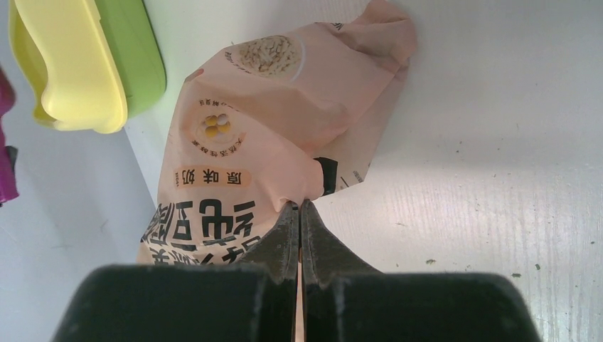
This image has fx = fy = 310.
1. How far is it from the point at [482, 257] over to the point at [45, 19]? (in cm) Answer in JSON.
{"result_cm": 51.4}
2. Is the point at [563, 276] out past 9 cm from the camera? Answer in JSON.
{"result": true}
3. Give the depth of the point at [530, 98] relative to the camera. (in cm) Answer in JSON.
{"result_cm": 16.4}
